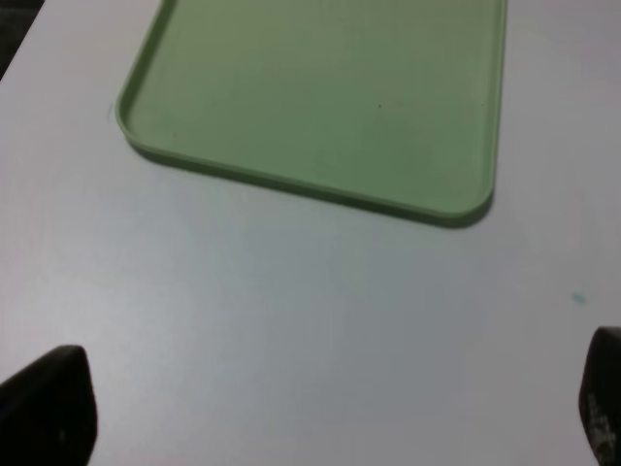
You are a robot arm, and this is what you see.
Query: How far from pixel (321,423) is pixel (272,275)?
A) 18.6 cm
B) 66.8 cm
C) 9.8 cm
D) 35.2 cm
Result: C) 9.8 cm
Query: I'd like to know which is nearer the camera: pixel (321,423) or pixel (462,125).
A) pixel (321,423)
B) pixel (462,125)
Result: A) pixel (321,423)
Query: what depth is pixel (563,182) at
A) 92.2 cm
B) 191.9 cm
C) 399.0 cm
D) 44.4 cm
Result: D) 44.4 cm
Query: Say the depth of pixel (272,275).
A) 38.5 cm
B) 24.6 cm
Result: A) 38.5 cm
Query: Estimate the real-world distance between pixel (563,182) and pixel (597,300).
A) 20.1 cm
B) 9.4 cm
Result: B) 9.4 cm
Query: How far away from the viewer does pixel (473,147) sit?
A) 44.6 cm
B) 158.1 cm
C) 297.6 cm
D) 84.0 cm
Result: A) 44.6 cm
